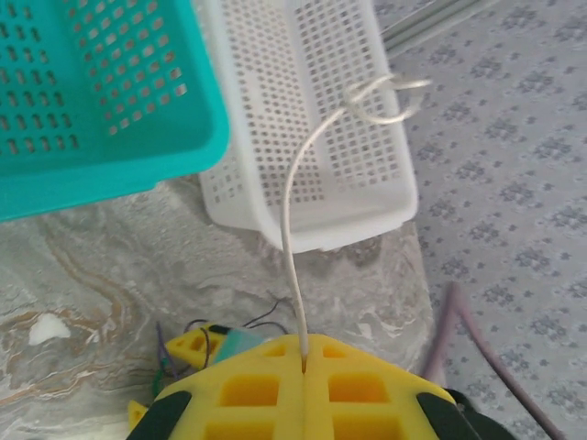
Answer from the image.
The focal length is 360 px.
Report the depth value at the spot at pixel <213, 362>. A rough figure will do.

The camera is separated from the spot at pixel <213, 362> by 0.23 m.

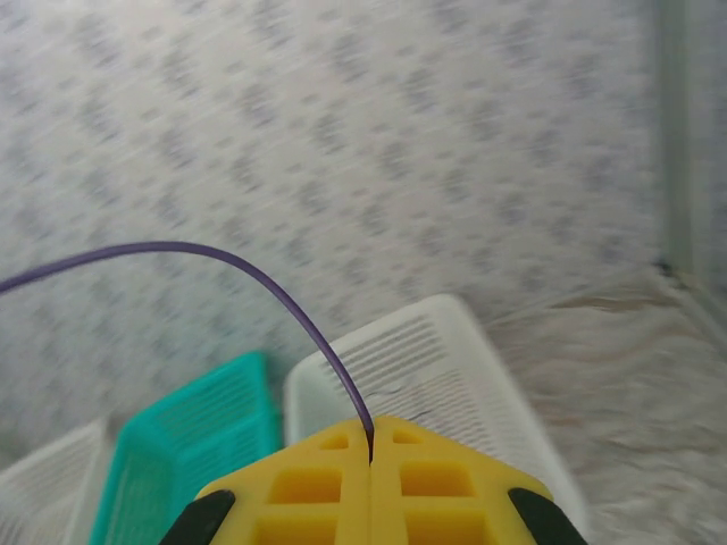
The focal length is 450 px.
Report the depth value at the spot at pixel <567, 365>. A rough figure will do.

The camera is separated from the spot at pixel <567, 365> by 0.57 m.

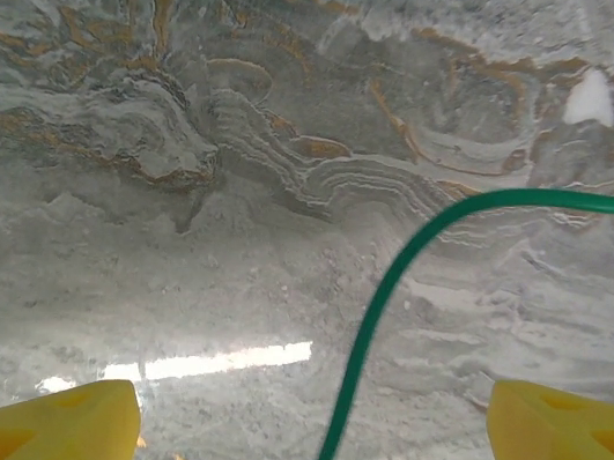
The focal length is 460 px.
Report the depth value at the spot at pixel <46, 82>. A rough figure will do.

The camera is separated from the spot at pixel <46, 82> by 0.10 m.

